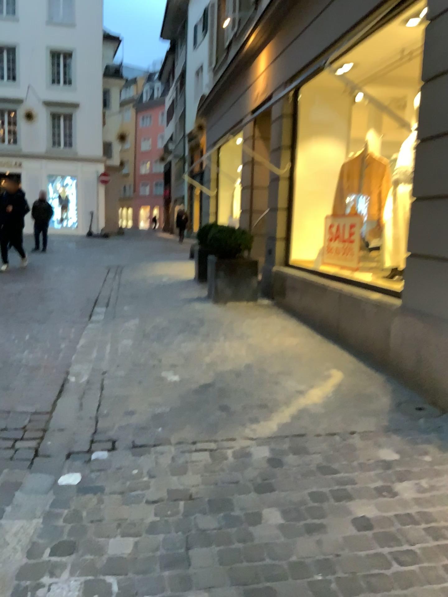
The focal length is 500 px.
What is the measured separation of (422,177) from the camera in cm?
343

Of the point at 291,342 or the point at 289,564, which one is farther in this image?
the point at 291,342

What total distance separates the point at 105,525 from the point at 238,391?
64.3 inches

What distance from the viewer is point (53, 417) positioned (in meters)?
2.99

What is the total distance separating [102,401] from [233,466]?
119 centimetres

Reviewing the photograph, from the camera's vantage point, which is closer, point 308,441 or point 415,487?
point 415,487

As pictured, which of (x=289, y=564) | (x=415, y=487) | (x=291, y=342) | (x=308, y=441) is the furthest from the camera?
(x=291, y=342)

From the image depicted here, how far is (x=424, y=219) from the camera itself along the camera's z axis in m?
3.43

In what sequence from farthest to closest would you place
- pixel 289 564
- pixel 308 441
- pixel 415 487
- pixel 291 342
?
pixel 291 342 → pixel 308 441 → pixel 415 487 → pixel 289 564

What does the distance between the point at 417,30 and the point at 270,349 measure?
289 cm

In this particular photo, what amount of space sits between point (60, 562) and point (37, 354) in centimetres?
262

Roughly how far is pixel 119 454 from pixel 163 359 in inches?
65.7

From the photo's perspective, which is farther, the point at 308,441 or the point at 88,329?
the point at 88,329

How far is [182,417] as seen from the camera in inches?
120

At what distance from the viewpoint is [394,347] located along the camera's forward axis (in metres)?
3.70

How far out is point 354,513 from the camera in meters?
2.07

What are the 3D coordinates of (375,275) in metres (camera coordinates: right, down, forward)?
(1.36, -0.15, 4.44)

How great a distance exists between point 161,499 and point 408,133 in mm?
2969

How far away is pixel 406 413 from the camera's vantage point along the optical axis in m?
3.15

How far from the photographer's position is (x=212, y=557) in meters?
1.81

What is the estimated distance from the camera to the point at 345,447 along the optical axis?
2658 millimetres

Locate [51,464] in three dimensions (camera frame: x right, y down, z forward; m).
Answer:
(-0.84, 0.84, 2.43)

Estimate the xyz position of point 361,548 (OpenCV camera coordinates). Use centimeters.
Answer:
(52, 96, 186)
